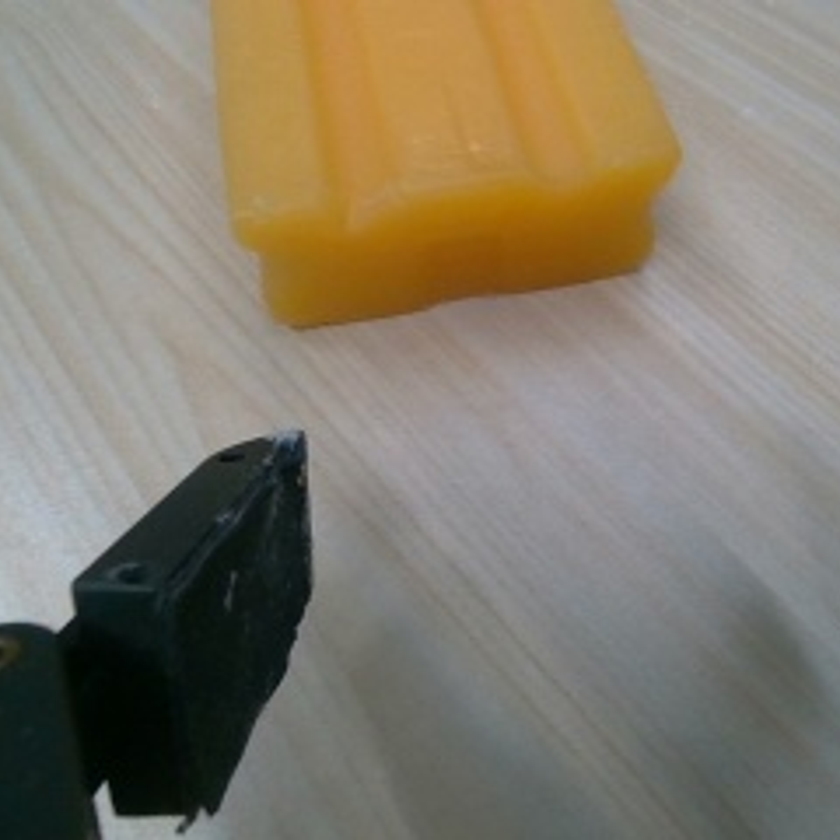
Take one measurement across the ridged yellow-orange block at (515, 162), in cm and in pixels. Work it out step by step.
True size ≈ 7.1 cm
Edges: (225, 162), (677, 162)
Size in the image = 677 − 225 = 452 px
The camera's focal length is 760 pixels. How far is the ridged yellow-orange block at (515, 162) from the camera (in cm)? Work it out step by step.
Distance from the camera = focal length × true size / size in the image = 760 × 7.1 / 452 = 11.9 cm
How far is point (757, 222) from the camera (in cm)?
15.4
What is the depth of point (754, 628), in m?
0.119
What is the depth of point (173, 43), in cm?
17.3
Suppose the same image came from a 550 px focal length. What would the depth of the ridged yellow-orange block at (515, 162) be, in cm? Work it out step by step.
Distance from the camera = focal length × true size / size in the image = 550 × 7.1 / 452 = 8.6 cm
